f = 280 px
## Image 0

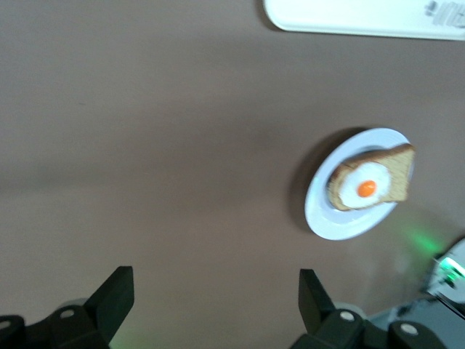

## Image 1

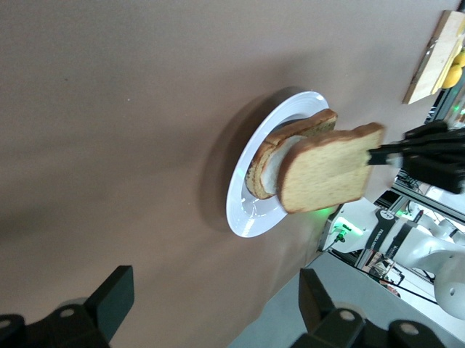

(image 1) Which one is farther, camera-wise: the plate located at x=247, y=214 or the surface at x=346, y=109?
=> The surface at x=346, y=109.
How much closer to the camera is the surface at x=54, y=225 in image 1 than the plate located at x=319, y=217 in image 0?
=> 0.272 metres.
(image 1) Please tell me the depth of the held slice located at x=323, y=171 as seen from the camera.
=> 0.346 metres.
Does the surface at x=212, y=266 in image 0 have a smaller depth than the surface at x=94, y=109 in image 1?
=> Nope.
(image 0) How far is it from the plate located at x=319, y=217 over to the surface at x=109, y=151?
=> 0.353 metres.
